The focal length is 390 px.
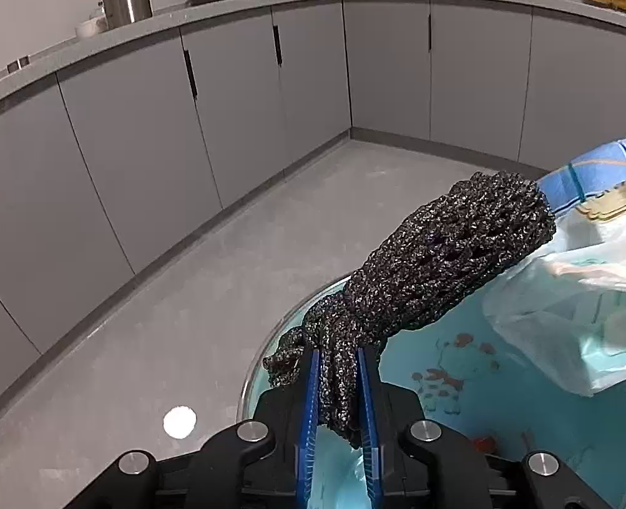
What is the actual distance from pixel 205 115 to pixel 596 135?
1406mm

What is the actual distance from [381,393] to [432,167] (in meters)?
1.64

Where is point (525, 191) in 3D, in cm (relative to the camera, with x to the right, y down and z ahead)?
(7.4, -2.3, 11.9)

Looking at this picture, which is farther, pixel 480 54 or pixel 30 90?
pixel 480 54

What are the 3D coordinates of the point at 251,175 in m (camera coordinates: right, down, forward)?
(-0.232, -0.294, 1.412)

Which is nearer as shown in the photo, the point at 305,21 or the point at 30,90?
the point at 30,90

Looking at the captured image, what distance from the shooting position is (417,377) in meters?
0.32

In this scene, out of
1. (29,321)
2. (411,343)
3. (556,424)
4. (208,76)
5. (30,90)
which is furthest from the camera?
(208,76)

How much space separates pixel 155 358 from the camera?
96.2cm

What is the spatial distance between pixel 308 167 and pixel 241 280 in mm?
728

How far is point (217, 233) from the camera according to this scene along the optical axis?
137.7 cm

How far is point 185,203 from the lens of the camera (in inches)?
47.40

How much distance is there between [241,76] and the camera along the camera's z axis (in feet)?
3.91

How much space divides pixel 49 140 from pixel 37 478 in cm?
84.5

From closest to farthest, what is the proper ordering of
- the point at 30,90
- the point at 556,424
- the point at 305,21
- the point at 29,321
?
the point at 556,424 < the point at 30,90 < the point at 29,321 < the point at 305,21

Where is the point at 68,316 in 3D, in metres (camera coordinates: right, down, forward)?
(-0.714, 0.176, 0.951)

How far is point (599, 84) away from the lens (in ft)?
3.28

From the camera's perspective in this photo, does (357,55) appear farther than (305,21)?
Yes

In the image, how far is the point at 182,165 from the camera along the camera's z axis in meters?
1.14

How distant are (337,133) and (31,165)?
1342mm

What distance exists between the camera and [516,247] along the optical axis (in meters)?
0.11

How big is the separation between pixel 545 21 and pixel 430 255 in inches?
56.68

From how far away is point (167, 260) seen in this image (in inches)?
48.55
